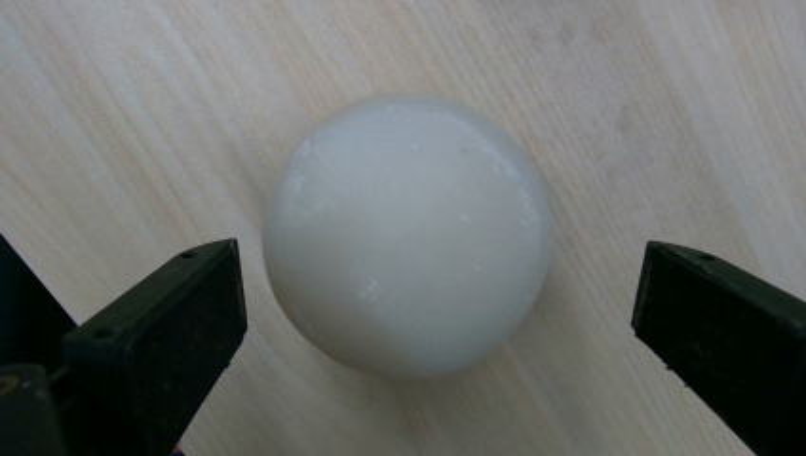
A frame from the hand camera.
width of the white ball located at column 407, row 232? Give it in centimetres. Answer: 6.0 cm.
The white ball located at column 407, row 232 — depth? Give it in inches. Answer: 3.3 in.
